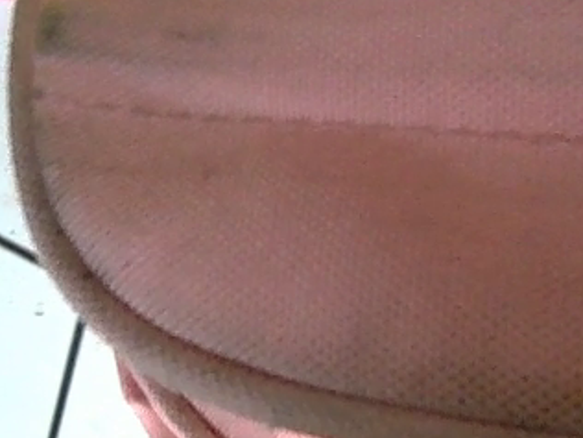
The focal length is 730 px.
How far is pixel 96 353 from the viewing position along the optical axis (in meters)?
0.261

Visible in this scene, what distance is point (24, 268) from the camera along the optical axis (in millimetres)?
269

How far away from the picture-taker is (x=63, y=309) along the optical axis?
26.5 cm

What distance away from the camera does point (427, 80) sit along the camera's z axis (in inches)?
3.36

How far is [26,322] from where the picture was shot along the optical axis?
27.3cm

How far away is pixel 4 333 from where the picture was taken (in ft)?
0.914

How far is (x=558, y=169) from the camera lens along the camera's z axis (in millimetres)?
77

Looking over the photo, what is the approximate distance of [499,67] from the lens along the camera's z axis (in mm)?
83
